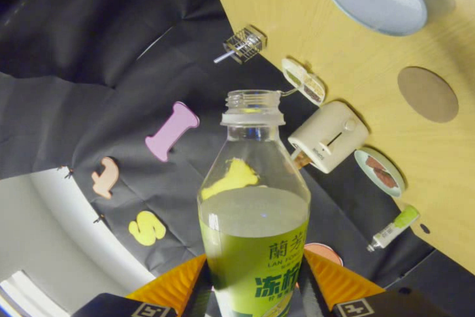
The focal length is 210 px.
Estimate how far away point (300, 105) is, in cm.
74.0
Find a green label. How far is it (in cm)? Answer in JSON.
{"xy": [253, 262], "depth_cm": 9.3}
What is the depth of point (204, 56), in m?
0.777
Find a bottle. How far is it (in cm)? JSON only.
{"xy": [253, 195], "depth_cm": 9.6}
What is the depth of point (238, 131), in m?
0.102
